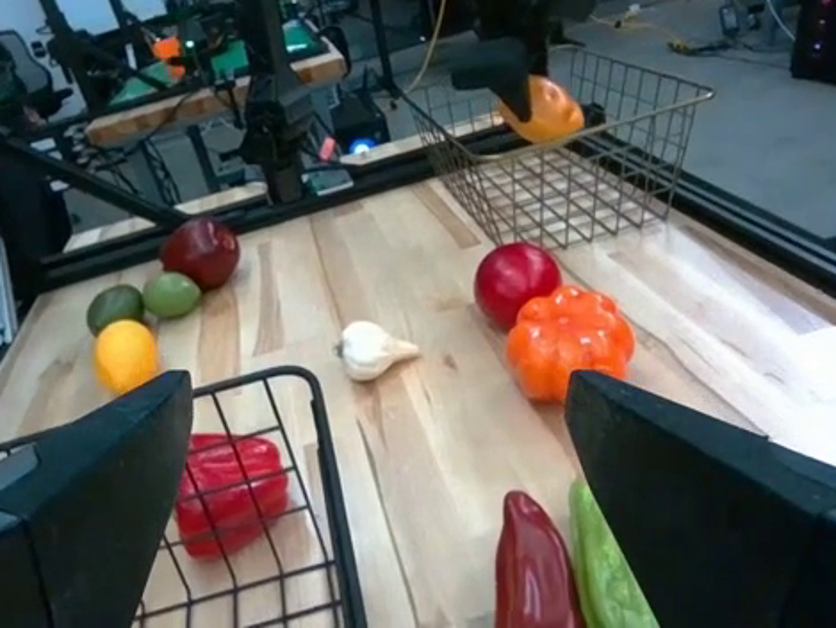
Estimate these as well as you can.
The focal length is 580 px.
How far left/right must the TCP travel to sit in line with the red chili at <542, 553>?
A) left 9 centimetres B) right 9 centimetres
B) right 9 centimetres
Would the red chili at <542, 553> remain out ahead of the end effector after it moves 20 centimetres forward?
A) No B) Yes
A) No
how far from the garlic are the gripper tips right now
A) 64 centimetres B) 34 centimetres C) 18 centimetres D) 9 centimetres
B) 34 centimetres
